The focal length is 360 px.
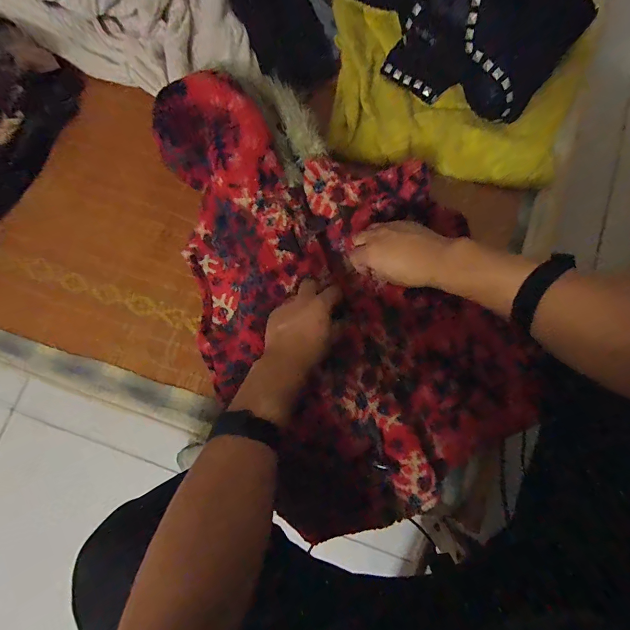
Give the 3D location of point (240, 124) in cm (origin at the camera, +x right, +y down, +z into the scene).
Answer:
(-9.4, -24.7, 47.9)

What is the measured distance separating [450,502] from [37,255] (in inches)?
28.46

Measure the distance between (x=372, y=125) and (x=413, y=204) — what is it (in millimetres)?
182

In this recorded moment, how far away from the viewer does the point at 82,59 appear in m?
0.65

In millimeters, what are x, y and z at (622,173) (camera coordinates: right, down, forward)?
(893, -408, 992)

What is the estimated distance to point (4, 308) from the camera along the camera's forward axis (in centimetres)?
58.0

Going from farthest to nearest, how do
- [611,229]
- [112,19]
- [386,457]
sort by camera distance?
[611,229] > [112,19] > [386,457]

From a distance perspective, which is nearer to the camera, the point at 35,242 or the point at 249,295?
the point at 249,295

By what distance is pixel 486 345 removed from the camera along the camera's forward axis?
1.614 ft

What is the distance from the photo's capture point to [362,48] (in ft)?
2.05

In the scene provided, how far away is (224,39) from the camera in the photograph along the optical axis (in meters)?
0.65

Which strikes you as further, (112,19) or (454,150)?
(112,19)

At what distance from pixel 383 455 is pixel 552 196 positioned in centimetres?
50.0

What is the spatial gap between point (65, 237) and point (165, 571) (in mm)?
553

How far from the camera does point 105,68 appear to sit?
2.133 ft

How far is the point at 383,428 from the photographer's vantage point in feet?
1.58

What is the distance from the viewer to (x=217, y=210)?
0.55m

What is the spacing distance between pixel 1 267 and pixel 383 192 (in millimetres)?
593

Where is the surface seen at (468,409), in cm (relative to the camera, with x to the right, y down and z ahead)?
(21.9, 13.4, 49.5)

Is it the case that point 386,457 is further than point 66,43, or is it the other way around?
point 66,43

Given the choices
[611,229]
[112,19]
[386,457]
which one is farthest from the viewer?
[611,229]

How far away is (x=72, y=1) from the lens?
60.1 cm

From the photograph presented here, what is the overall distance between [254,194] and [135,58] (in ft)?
1.21
